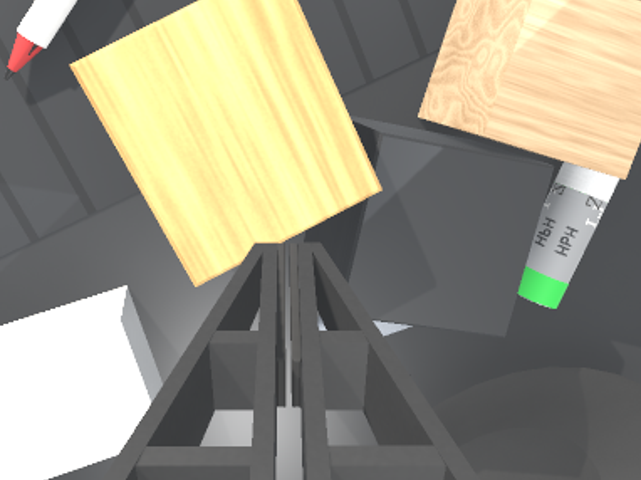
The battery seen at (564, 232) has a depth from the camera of 21.7 cm.
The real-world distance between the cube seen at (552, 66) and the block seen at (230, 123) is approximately 9.1 cm.
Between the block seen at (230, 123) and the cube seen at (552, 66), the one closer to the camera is the block.
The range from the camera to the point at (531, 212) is 17.2 cm.
